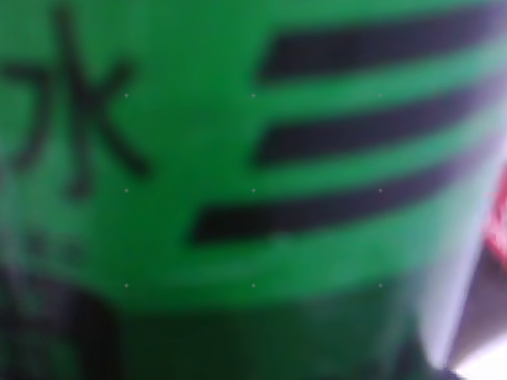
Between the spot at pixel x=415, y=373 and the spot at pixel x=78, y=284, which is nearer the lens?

the spot at pixel x=78, y=284

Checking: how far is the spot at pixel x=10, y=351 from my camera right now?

approx. 0.061 m

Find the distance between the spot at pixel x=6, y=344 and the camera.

approx. 0.061 m

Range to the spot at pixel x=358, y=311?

approx. 0.064 m

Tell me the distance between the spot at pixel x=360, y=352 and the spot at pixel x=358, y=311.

approx. 0.005 m

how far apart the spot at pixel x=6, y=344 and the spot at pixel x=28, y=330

approx. 0.004 m

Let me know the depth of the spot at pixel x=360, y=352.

approx. 0.067 m

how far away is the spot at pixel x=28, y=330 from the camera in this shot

approx. 0.059 m

